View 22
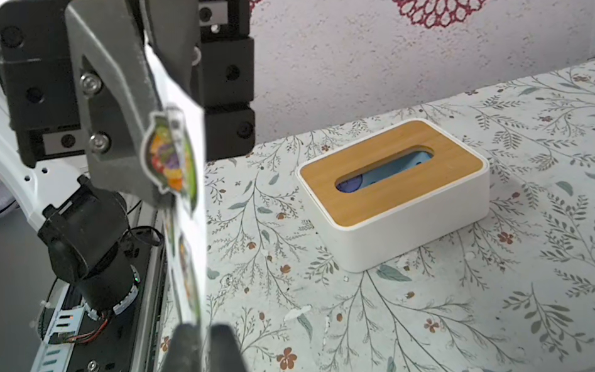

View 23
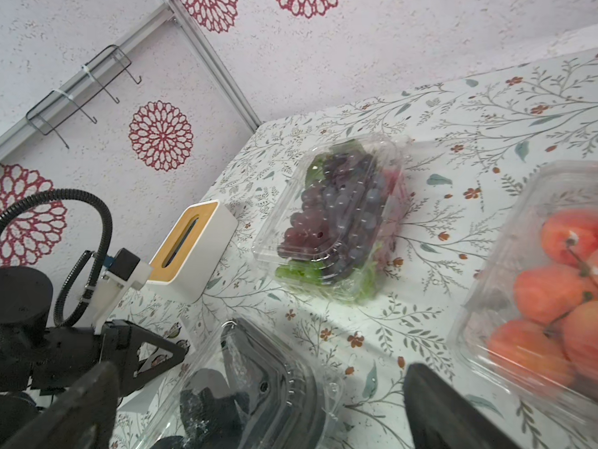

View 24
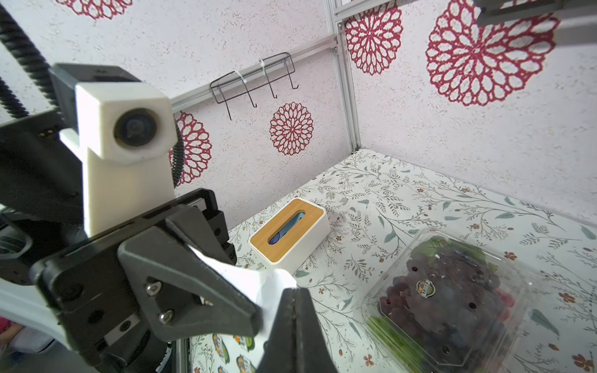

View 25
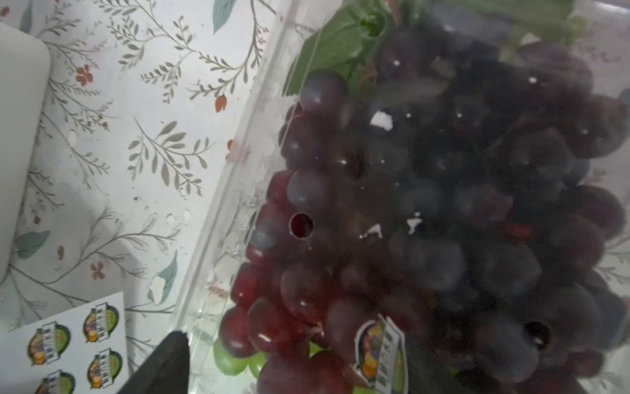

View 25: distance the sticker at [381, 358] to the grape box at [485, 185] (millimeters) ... 62
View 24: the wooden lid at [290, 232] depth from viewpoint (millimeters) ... 492
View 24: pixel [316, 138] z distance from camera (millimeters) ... 796
